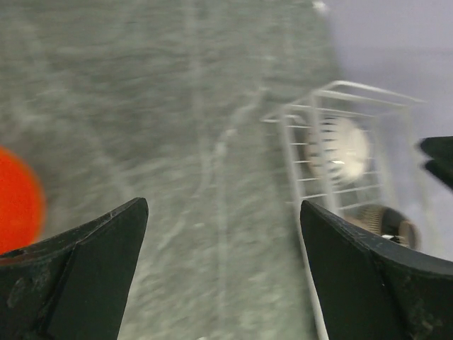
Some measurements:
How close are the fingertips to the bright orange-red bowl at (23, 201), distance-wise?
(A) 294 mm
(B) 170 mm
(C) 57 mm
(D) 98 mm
B

